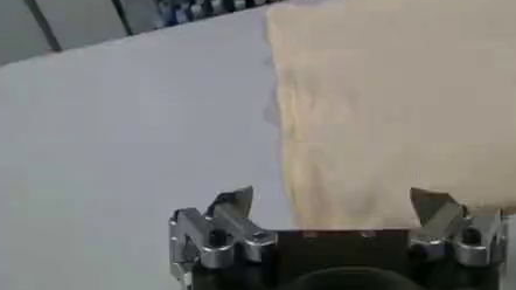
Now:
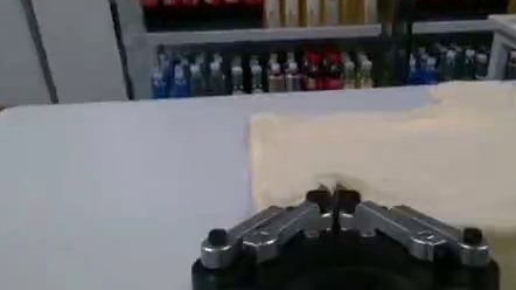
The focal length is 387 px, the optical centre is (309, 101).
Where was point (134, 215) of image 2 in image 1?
[136, 142]
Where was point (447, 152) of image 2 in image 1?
[482, 23]
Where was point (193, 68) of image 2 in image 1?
[194, 8]
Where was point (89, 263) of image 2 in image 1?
[91, 196]
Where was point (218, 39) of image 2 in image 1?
out of view
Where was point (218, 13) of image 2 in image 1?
out of view
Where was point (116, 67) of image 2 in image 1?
[121, 27]
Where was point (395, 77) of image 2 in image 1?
out of view
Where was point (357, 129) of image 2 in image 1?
[373, 19]
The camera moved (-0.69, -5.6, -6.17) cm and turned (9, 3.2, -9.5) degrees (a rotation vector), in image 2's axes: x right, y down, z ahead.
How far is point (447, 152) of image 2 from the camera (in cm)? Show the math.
Match in image 1: (482, 23)
Lens distortion: small
With the camera's turn undone = (482, 23) rotated by (-9, -3.2, 9.5) degrees = (460, 112)
Parallax in y = 112 - 152 = -40 px
Pixels from centre = 112 - 101 = 11 px
Depth = (focal length × move down - pixels from centre × move ahead) / parallax = (387 × (-5.6) - 11 × (-6.17)) / (-40) = (-2167.2 - (-67.87)) / (-40) = -2099.33 / (-40) = 52.5 cm
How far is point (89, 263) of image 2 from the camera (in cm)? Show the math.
Match in image 1: (91, 196)
Lens distortion: small
With the camera's turn undone = (91, 196) rotated by (-9, -3.2, 9.5) degrees = (31, 225)
Parallax in x = 31 - 89 = -58 px
Pixels from centre = 31 - 309 = -278 px
Depth = (focal length × move right - pixels from centre × move ahead) / parallax = (387 × (-0.69) - (-278) × (-6.17)) / (-58) = (-267.03 - 1715.26) / (-58) = -1982.29 / (-58) = 34.2 cm
